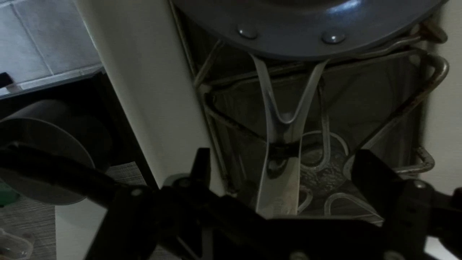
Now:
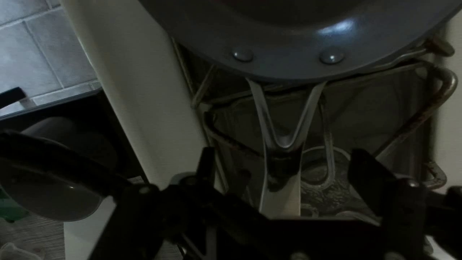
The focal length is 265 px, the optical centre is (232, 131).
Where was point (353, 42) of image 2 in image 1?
[354, 23]
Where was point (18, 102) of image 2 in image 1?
[4, 88]
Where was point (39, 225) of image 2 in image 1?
[30, 210]
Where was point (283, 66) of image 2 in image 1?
[287, 44]
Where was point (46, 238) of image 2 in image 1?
[36, 223]
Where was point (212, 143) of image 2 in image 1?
[211, 125]
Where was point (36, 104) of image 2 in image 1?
[23, 89]
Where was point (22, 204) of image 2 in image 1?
[14, 187]
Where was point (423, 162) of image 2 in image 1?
[413, 148]
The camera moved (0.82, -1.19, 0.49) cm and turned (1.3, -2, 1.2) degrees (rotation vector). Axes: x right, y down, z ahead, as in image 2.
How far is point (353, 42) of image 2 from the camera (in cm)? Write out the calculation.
In image 1: (354, 23)
Lens distortion: small
With the camera's turn undone = (354, 23) rotated by (-1.3, 2, -1.2) degrees = (362, 26)
Shift in y = 26 - 42 = -16 px
Pixels from centre = 26 - 131 = -105 px
Depth = (focal length * move down - pixels from centre * move ahead) / shift = (265 * (-1.19) - (-105) * 0.49) / (-16) = (-315.35 - (-51.45)) / (-16) = -263.9 / (-16) = 16.5 cm
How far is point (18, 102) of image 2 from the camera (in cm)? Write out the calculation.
In image 1: (4, 88)
Lens distortion: small
With the camera's turn undone = (4, 88) rotated by (-1.3, 2, -1.2) degrees = (20, 100)
Shift in x = 20 - 18 = 2 px, too small to triangulate
Estimated depth: about 126.1 cm
